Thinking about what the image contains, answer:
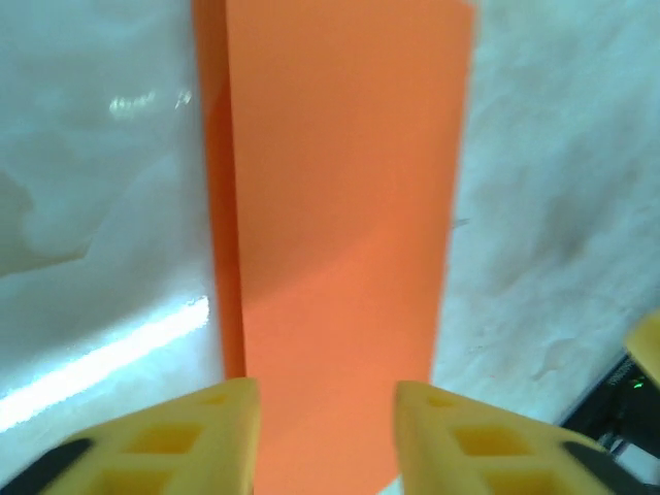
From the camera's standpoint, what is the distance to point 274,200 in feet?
0.391

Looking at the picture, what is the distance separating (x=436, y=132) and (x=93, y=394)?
0.452ft

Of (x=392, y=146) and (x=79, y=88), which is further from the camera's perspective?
(x=392, y=146)

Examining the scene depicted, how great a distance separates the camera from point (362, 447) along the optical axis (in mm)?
180

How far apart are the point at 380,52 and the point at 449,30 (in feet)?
0.106

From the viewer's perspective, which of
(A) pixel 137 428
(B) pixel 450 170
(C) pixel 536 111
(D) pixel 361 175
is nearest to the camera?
(A) pixel 137 428

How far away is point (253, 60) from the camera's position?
10.4cm

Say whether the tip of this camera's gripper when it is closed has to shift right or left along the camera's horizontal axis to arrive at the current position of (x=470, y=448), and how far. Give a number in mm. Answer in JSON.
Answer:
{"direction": "right", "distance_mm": 25}

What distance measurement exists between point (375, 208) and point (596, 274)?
8.47 inches

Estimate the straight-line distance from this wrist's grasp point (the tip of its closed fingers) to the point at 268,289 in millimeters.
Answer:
44

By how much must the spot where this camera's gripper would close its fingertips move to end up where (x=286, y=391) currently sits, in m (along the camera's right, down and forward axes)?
(-0.014, 0.016, 0.050)

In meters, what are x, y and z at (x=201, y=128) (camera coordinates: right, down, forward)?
(-0.031, -0.031, 0.103)

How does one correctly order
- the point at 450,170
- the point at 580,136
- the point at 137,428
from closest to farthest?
1. the point at 137,428
2. the point at 450,170
3. the point at 580,136

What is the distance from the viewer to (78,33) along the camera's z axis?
84 mm

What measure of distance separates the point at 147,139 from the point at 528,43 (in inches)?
6.07

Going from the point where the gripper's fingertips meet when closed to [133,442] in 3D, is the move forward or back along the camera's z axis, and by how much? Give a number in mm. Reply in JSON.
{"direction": "back", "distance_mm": 28}

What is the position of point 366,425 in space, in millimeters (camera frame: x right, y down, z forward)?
(19, 76, 176)

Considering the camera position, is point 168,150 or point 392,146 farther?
point 392,146

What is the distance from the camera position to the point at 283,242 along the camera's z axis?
0.125 m

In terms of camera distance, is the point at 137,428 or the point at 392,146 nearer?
the point at 137,428

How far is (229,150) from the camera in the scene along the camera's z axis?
109 millimetres

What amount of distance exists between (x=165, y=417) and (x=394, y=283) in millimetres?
105

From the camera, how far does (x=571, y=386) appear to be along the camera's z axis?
0.310m

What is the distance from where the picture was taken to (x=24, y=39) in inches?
3.13

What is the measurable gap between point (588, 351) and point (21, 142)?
1.188 ft

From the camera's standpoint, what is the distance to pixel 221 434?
6.6 centimetres

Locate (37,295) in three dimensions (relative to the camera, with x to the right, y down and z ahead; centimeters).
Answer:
(-6.7, 1.0, 9.4)
